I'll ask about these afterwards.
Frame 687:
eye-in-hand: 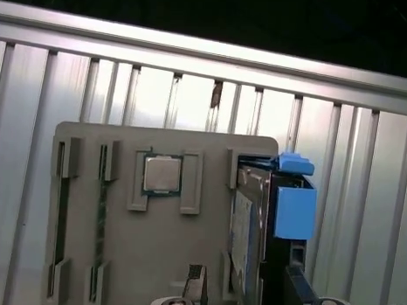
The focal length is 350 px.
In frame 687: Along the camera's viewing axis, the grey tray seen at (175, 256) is 32 cm out.
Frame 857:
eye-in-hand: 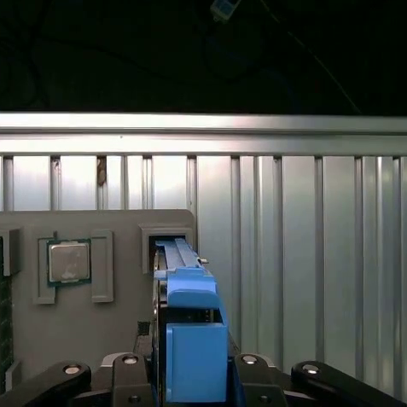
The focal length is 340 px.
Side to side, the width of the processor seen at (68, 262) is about 3 cm.
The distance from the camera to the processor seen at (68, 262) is 28 cm.
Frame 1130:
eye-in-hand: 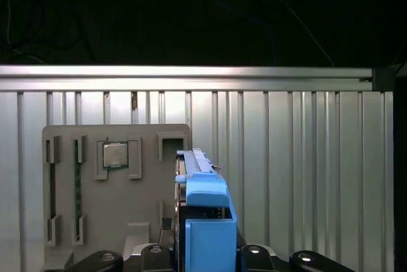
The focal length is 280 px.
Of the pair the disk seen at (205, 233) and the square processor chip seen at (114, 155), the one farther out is the square processor chip.
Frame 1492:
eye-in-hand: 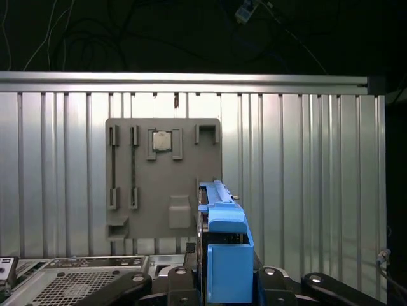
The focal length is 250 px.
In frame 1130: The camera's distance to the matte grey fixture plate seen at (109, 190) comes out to 40 cm.
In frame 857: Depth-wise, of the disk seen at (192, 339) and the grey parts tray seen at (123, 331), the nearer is the disk.
